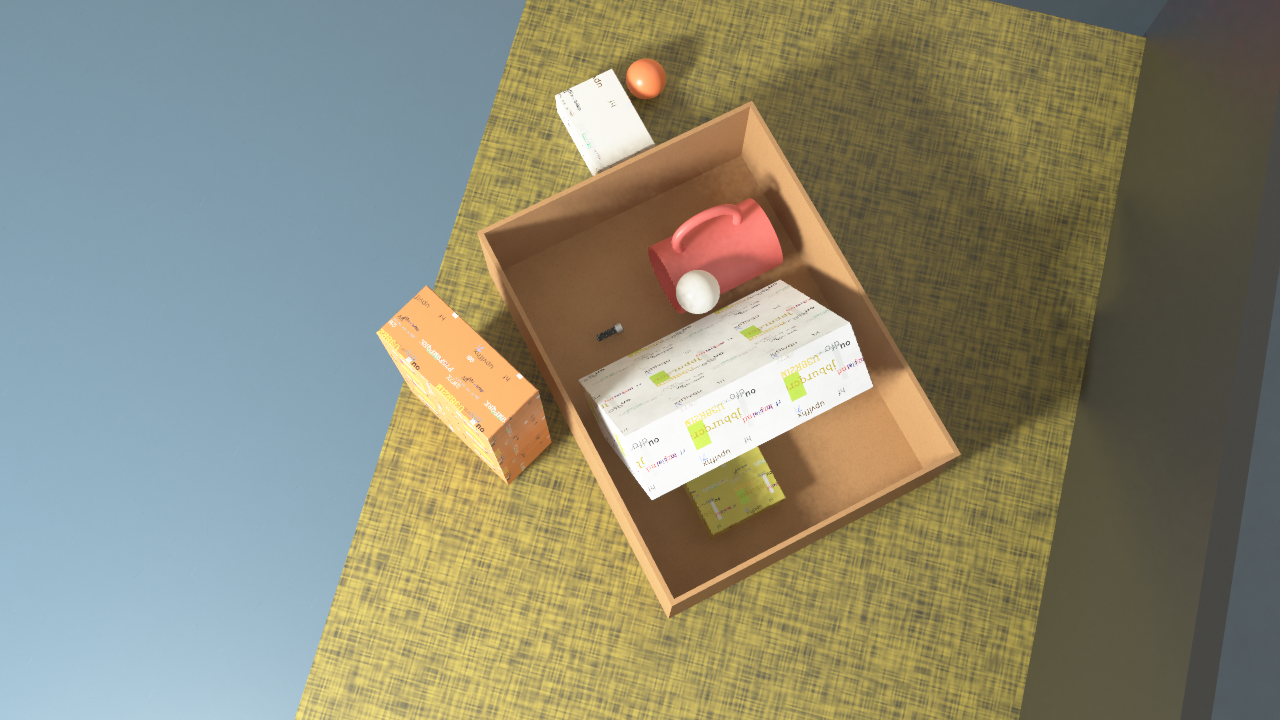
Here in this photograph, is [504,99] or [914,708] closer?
[914,708]

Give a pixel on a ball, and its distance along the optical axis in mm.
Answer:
(645, 78), 1484 mm

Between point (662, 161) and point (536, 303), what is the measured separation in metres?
0.20

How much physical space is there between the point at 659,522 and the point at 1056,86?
64.3 cm

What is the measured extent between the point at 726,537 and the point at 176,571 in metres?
1.12

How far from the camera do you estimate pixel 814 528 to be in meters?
1.28

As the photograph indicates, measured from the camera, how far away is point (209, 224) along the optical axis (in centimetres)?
231.5

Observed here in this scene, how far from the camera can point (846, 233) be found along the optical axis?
148.1cm

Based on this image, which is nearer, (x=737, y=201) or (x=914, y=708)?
(x=914, y=708)

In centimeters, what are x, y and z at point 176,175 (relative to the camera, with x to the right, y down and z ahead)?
(-76.8, -30.6, 233.8)

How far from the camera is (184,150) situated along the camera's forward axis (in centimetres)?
235.1

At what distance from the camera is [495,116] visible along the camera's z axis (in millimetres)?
1515

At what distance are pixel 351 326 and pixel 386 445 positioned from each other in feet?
2.92

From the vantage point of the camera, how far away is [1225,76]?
1.22 m

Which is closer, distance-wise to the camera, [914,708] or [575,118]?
[914,708]

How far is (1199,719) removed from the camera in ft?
3.10

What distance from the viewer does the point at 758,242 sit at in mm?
1400

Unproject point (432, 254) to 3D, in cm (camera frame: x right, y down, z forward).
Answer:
(-33.8, -17.2, 230.3)
